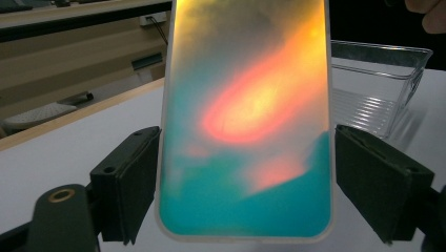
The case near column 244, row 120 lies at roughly 91 mm from the camera.
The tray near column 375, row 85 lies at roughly 247 mm from the camera.
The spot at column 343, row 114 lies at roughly 294 mm from the camera.
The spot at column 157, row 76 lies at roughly 1538 mm from the camera.
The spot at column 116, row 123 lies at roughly 341 mm from the camera.
